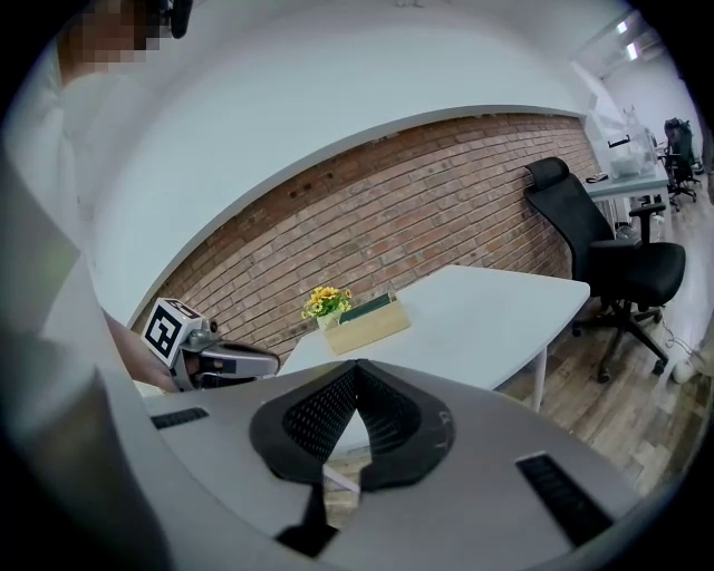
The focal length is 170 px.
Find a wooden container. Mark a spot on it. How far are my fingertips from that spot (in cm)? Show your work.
Where the fingertips would meet: at (348, 362), depth ≈ 10.7 cm
Wooden container: at (360, 326), depth ≈ 43.5 cm
Forward = object depth − fingertip depth = 43.5 − 10.7 = 32.8 cm
Right of the fingertips ≈ 1.1 cm
Down from the fingertips ≈ 6.1 cm
Distance = √(forward² + right² + down²) = √(32.8² + 1.1² + 6.1²) = 33.4 cm
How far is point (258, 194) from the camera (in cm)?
64.9
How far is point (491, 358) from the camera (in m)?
0.211
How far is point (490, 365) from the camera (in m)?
0.202
